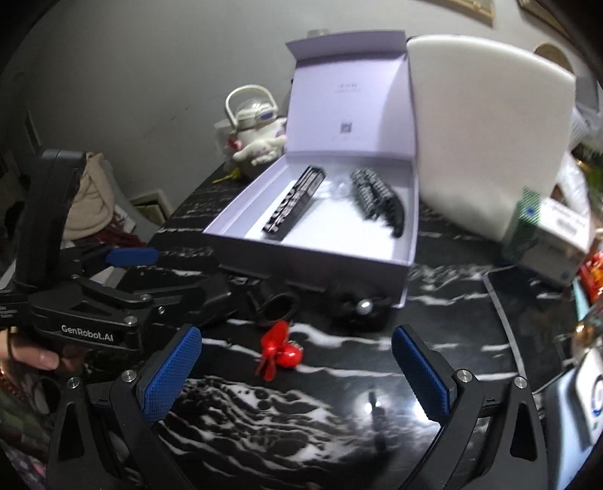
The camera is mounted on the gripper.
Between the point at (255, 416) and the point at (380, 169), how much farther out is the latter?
17.6 cm.
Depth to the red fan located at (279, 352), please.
17.4 cm.
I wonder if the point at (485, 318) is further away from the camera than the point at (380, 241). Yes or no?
No.
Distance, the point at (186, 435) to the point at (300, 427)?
10.6 cm.
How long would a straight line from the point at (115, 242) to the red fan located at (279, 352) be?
89.8 cm.
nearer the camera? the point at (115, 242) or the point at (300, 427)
The point at (300, 427).
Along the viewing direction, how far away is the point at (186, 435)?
14.5 cm.
